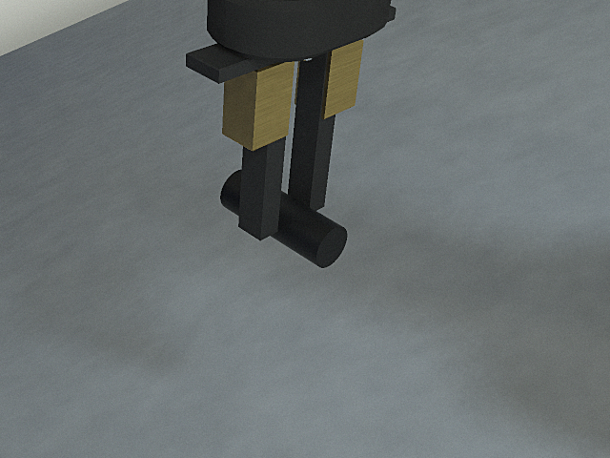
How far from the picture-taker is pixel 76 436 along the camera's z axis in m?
0.689

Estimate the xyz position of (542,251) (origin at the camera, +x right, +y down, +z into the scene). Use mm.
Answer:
(173, 16, 651)

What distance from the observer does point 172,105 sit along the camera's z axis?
1656mm

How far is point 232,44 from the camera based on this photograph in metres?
0.338

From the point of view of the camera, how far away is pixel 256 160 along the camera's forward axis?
0.386 m

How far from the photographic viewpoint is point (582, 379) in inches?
20.02

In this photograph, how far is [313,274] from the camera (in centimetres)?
77.4

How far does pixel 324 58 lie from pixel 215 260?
0.533m

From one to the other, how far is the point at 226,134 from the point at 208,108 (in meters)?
1.159

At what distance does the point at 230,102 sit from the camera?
366 mm

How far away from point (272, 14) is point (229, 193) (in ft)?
0.399

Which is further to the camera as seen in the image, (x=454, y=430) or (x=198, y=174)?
(x=198, y=174)

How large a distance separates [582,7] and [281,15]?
0.927 meters

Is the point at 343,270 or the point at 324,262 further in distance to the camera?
the point at 343,270

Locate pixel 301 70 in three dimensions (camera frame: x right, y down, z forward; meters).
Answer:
(-0.001, -0.070, 0.393)

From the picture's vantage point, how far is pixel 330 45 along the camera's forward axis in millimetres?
346

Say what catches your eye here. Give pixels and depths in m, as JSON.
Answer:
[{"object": "cylinder", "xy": [296, 225], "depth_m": 0.406}]

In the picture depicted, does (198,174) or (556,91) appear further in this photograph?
(198,174)
